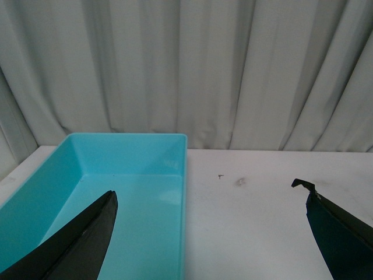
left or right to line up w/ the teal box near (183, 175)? Left.
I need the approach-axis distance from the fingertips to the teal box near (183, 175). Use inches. 9.3 inches.
